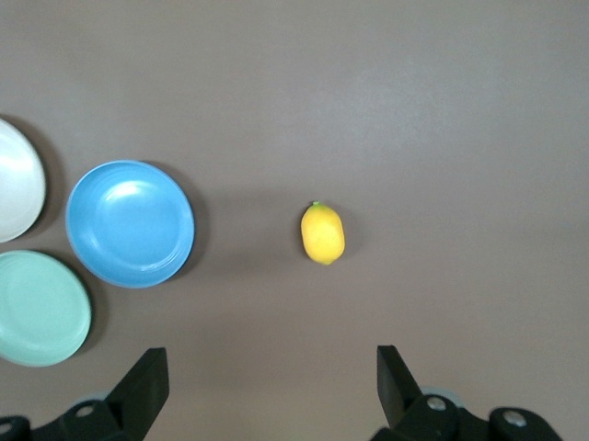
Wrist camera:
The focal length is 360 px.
Q1. Depth order question: does the surface at (129,75) come after the surface at (384,376) going away from the camera?
A1. Yep

Q2. depth of the surface at (303,223)
Use centimetres. Number only.
A2. 52.2

Q3. Depth of the surface at (452,45) from the viewer in centimetres? Number only.
A3. 49.7

Q4. what is distance between the surface at (384,376) and the surface at (129,75)
Use centimetres. Number only.
A4. 55.7

Q5. distance camera the surface at (67,218)
Use centimetres. Number only.
A5. 54.6

Q6. Where along the depth axis is the surface at (388,193), counting from the camera in centimetres? Number only.
A6. 54.1

Q7. What's the camera depth reading for the surface at (550,69) in centimetres? Number only.
A7. 49.6

